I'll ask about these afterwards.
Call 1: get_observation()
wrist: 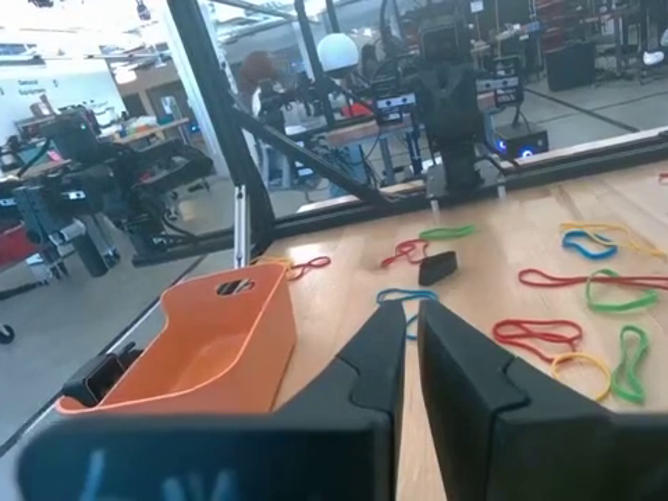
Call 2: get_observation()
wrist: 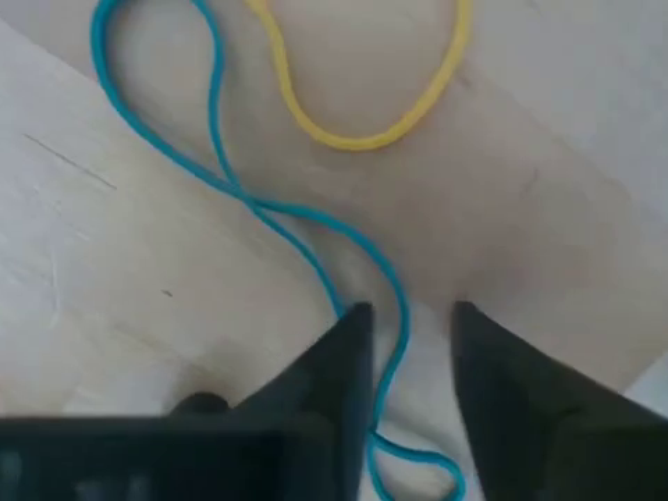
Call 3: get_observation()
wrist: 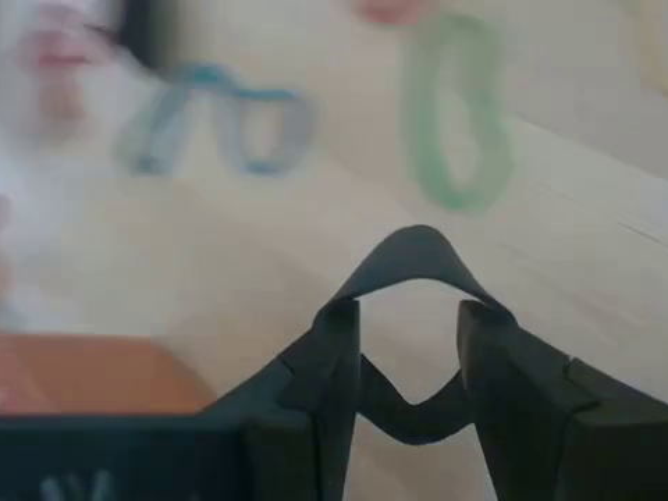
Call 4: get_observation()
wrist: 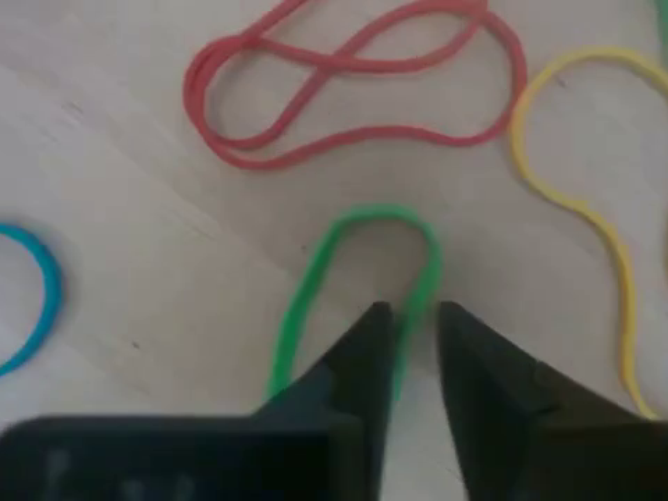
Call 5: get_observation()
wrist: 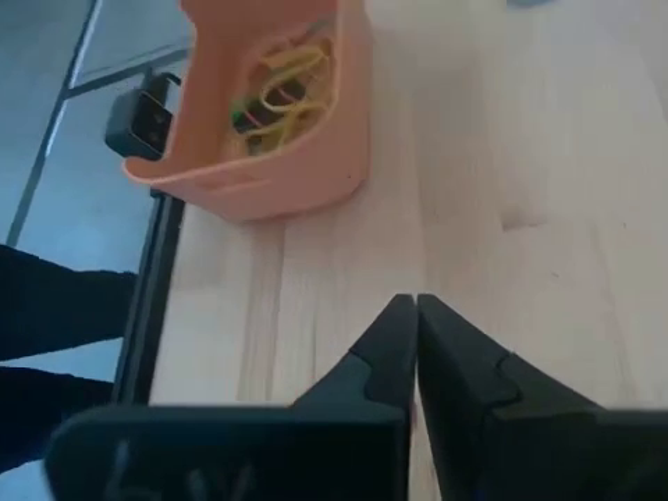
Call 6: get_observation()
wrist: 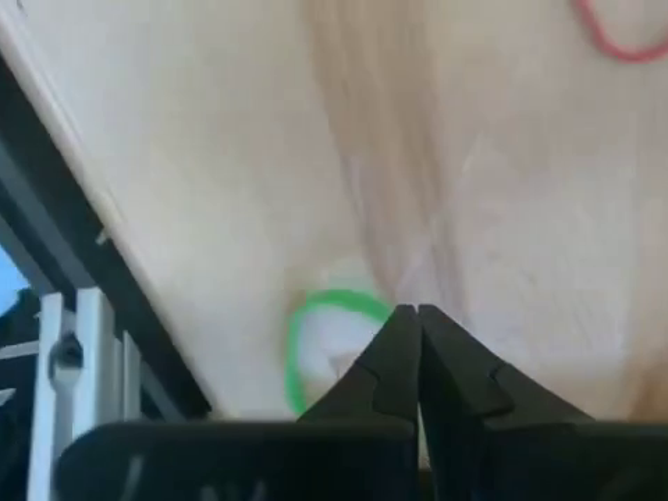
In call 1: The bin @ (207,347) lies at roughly 50 cm from the camera.
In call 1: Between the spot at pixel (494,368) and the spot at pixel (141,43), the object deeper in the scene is the spot at pixel (141,43).
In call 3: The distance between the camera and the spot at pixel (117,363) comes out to 20 cm.
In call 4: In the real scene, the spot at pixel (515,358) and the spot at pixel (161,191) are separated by 8 cm, point to point.
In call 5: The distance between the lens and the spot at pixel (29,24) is 279 cm.
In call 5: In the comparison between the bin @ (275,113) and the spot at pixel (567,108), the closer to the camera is the spot at pixel (567,108).
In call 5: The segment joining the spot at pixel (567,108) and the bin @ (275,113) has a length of 19 cm.
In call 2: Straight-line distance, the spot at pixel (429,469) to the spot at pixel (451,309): 4 cm.
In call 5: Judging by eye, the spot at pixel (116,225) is 168 cm from the camera.
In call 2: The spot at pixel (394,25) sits 7 cm from the camera.
